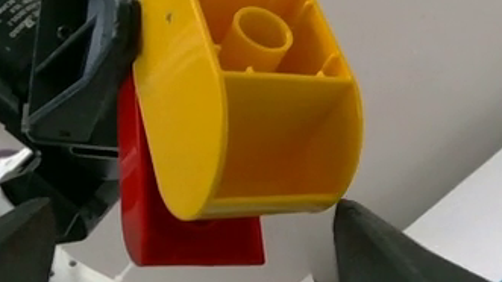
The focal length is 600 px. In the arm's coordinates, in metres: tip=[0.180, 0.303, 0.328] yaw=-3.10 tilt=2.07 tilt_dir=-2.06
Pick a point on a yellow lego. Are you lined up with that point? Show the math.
Yellow lego: at (243, 78)
Spot straight below the gripper: (191, 214)
Error right in the image: about 0.033 m
Error up in the image: about -0.036 m (measured in the arm's xy plane; from this camera angle, the point appears above the landing spot)
Image right, in the arm's axes = (cos(yaw), sin(yaw)) = (cos(-3.10), sin(-3.10)) = (-0.999, -0.042)
Image up, in the arm's axes = (-sin(yaw), cos(yaw)) = (0.042, -0.999)
Move = error right * image right + error up * image up = 0.033 * (-0.999, -0.042) + (-0.036) * (0.042, -0.999) = (-0.034, 0.035) m
New position = tip + move = (0.180, 0.303) + (-0.034, 0.035) = (0.146, 0.338) m
Length of the move = sqrt((-0.034)^2 + 0.035^2) = 0.049 m
Lined up (within 0.02 m)? 0.049 >= 0.02, so no
